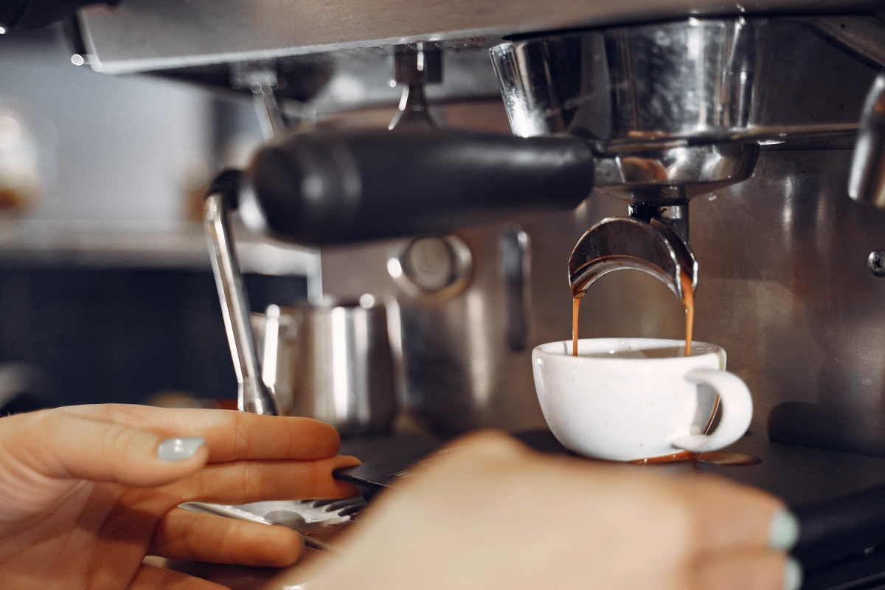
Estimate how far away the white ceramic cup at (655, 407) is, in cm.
40.2
